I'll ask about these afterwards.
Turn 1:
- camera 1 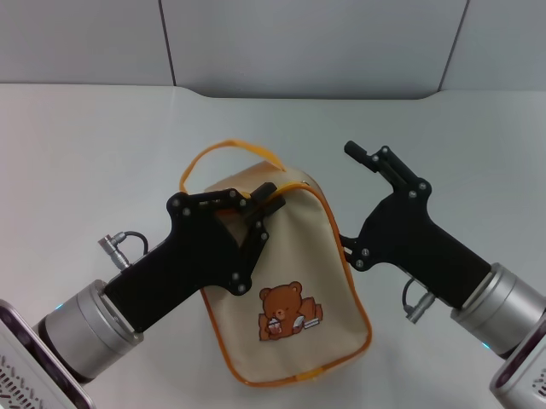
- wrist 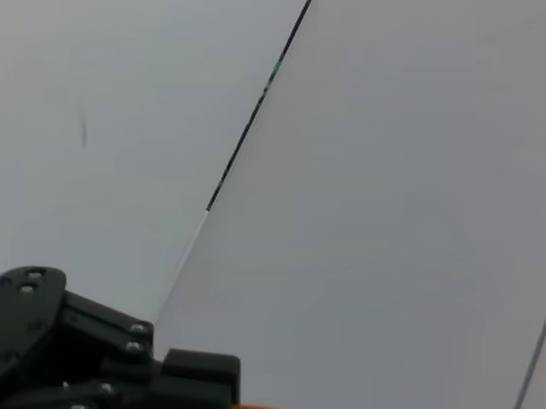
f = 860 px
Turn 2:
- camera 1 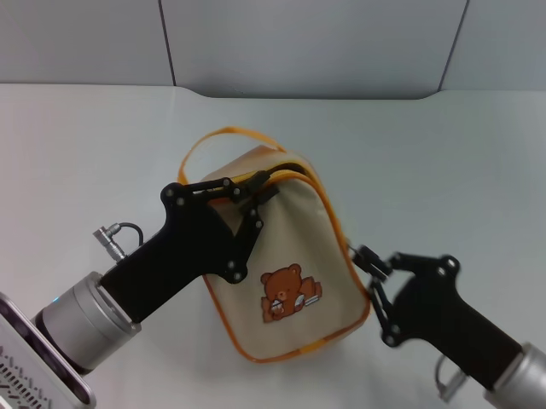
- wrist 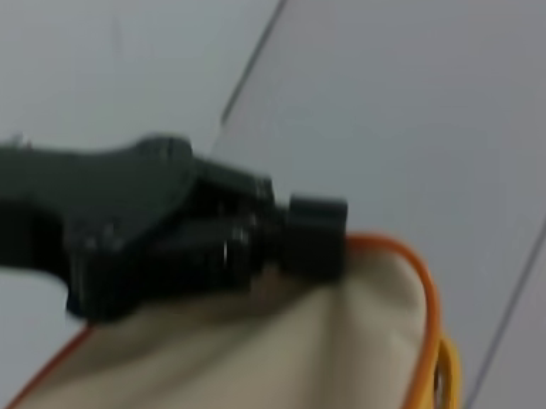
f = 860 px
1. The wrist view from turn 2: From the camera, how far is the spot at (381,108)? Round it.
0.83m
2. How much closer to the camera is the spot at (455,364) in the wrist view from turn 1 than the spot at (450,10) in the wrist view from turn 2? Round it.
0.18m
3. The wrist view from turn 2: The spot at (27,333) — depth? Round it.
0.84m
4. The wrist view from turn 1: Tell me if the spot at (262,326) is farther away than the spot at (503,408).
yes
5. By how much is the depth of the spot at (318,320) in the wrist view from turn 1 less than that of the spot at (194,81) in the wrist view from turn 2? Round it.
0.17m
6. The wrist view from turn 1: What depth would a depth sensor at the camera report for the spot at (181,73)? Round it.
0.88m
